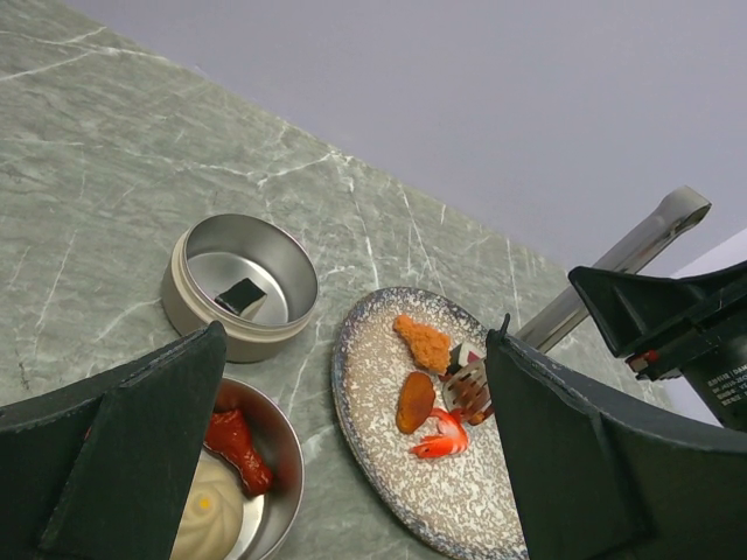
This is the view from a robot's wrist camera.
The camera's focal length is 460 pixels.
Prompt: Looking down the gripper's axis, how far ahead of the tips is the orange crumbly chunk located at (428, 344), in centimetres?
Response: 15.8

Prompt: Along the approach axis only, how far from the fingertips to the speckled plate located at (455, 501), in centimetres?
Response: 2.1

Prompt: Which way is the speckled plate located at (455, 501), left or right of the gripper jaws?
Response: right

Prompt: The orange crumbly chunk located at (428, 344), left or right of the fingertips, and how much, in centimetres? Positive means left.
Response: -6.0

